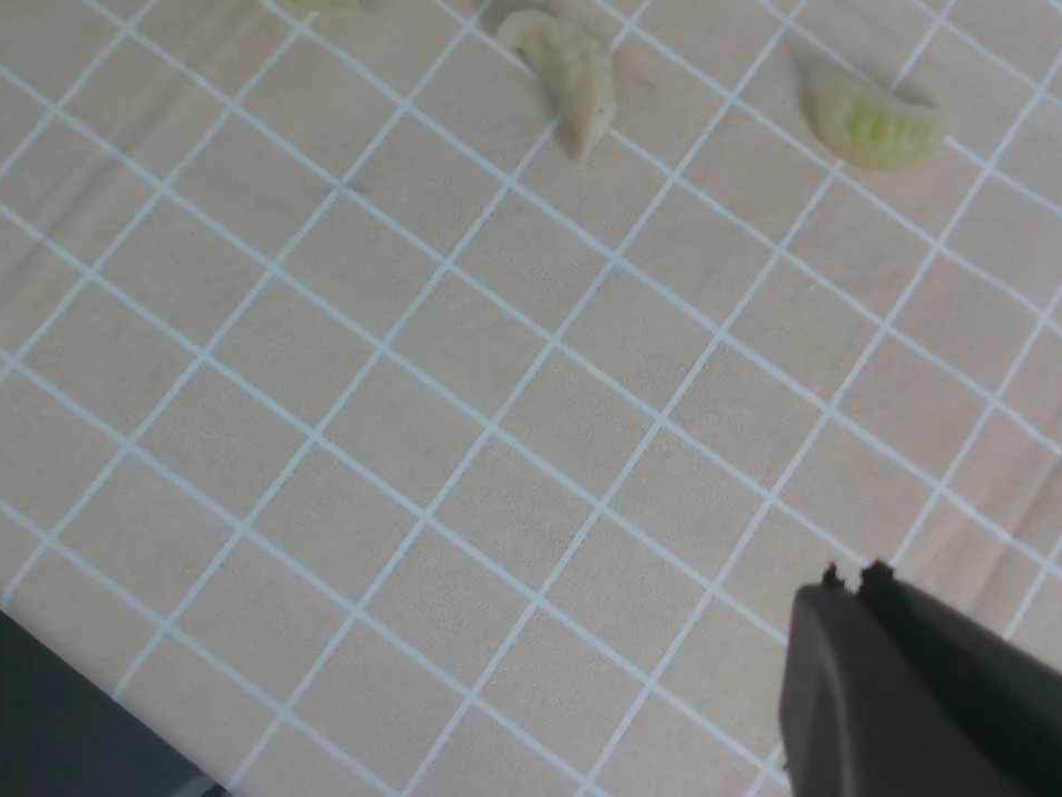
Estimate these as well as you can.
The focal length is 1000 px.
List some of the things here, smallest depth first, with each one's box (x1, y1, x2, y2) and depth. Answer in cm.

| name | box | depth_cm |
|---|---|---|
| pale curved fruit slice | [497, 10, 617, 167] | 37.0 |
| pale curved fruit slice | [806, 65, 948, 170] | 37.6 |

